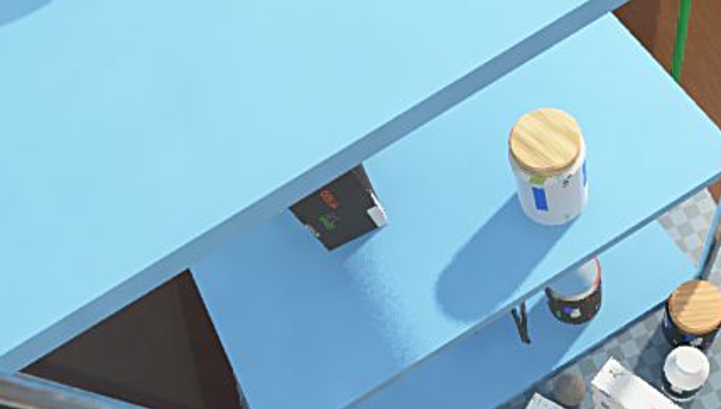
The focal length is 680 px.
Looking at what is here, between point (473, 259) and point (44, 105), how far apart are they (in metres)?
0.363

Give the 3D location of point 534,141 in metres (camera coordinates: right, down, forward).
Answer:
(0.142, -0.052, 0.546)

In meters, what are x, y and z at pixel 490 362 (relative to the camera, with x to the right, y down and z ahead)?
(0.175, 0.213, 0.893)

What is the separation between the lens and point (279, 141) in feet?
1.165

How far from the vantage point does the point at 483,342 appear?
909mm

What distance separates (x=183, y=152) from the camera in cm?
37.1

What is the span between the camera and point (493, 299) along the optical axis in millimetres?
606

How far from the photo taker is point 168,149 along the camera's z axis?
37.5cm

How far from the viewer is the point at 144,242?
353mm

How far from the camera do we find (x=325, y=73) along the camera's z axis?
0.365m

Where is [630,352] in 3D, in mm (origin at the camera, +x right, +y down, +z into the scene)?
(359, 196, 851)

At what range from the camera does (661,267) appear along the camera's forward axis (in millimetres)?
871

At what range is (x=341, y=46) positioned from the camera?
0.370m
